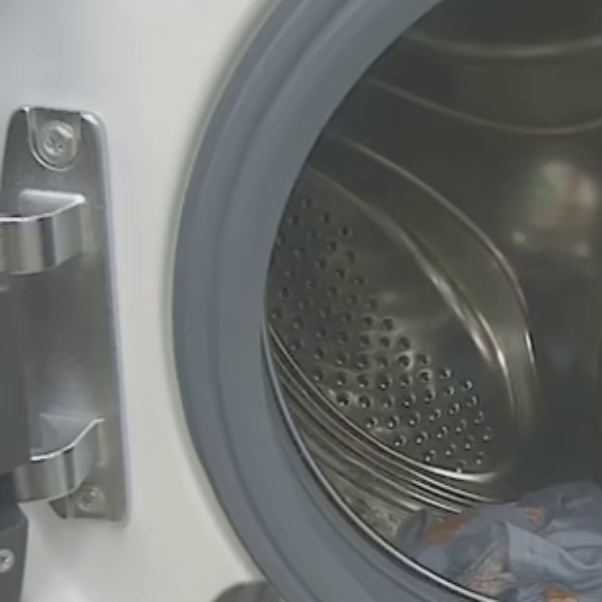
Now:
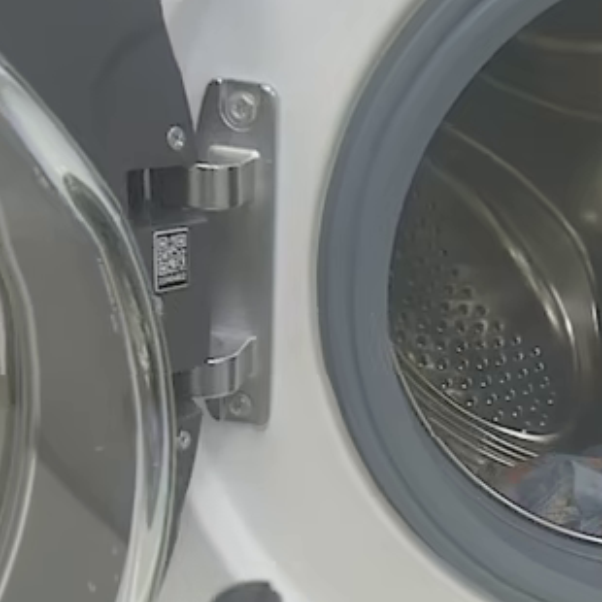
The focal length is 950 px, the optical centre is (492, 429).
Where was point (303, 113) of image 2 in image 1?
[138, 145]
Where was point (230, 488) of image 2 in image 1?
[89, 598]
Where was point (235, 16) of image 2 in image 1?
[40, 27]
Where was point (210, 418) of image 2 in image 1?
[52, 521]
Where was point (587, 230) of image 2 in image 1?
[515, 252]
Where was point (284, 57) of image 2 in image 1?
[107, 76]
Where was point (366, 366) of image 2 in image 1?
[242, 447]
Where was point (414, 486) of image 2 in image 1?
[312, 583]
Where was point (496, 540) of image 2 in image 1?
out of view
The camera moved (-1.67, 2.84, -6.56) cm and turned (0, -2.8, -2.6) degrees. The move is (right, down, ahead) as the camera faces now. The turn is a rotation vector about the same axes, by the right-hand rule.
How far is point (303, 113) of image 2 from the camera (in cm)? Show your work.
Match in image 1: (138, 145)
Lens distortion: small
With the camera's turn undone = (138, 145) rotated by (0, 2.8, 2.6) degrees = (203, 135)
Parallax in x = 203 - 303 = -100 px
Pixels from centre = 203 - 492 = -289 px
Depth = (focal length * move right - pixels from centre * move ahead) / parallax = (950 * (-1.67) - (-289) * (-6.56)) / (-100) = (-1586.5 - 1895.84) / (-100) = -3482.34 / (-100) = 34.8 cm
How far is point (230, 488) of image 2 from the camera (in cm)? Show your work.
Match in image 1: (89, 598)
Lens distortion: small
With the camera's turn undone = (89, 598) rotated by (0, 2.8, 2.6) degrees = (136, 578)
Parallax in x = 136 - 230 = -94 px
Pixels from centre = 136 - 492 = -356 px
Depth = (focal length * move right - pixels from centre * move ahead) / parallax = (950 * (-1.67) - (-356) * (-6.56)) / (-94) = (-1586.5 - 2335.36) / (-94) = -3921.86 / (-94) = 41.7 cm
